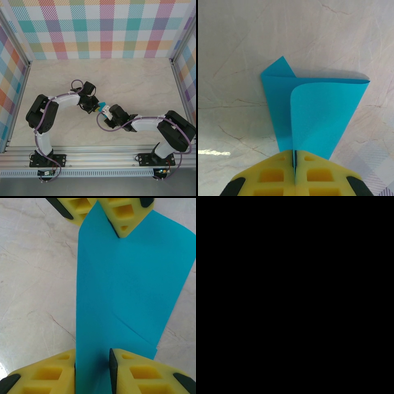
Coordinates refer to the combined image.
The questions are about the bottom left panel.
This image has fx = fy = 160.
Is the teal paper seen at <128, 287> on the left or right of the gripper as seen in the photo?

Right

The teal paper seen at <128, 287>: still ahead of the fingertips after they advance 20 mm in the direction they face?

Yes

